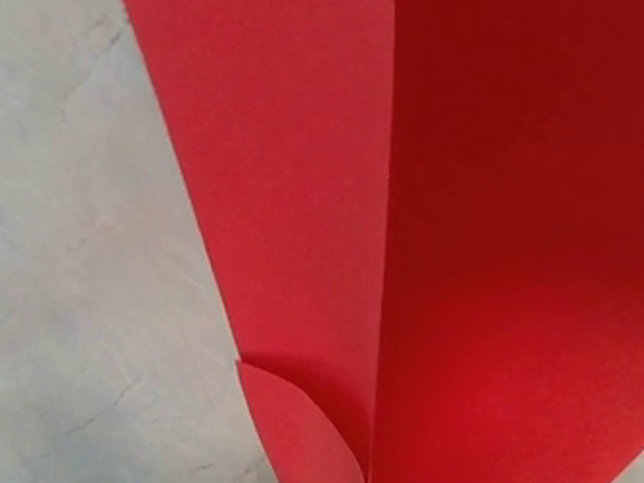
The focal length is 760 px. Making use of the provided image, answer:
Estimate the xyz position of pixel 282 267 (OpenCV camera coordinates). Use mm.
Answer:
(-7, 5, 143)

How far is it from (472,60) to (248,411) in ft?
0.299

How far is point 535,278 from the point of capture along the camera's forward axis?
11.4 cm

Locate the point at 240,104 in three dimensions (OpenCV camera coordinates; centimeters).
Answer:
(-1.4, -2.4, 13.5)

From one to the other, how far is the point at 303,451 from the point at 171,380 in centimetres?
3.6

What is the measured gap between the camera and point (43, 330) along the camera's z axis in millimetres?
192

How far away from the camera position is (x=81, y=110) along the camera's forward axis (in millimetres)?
157

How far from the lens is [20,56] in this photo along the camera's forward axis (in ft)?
0.527

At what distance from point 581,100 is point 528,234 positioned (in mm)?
21

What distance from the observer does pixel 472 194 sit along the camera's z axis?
0.114m

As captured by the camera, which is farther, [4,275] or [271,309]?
[4,275]

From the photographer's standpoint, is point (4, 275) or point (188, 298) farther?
point (4, 275)

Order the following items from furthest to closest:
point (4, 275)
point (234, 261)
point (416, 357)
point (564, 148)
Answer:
point (4, 275)
point (234, 261)
point (416, 357)
point (564, 148)

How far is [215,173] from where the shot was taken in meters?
0.143

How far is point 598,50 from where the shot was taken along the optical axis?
0.099 meters

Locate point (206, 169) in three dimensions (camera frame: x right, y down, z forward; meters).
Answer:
(-0.022, -0.013, 0.144)

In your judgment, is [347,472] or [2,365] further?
[2,365]

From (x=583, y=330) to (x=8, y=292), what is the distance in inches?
5.68

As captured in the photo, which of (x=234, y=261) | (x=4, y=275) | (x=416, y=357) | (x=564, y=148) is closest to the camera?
(x=564, y=148)

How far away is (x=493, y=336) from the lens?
0.120 meters

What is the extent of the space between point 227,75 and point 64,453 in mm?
127

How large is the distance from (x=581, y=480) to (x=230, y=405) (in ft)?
0.250

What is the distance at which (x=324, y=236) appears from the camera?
135 mm
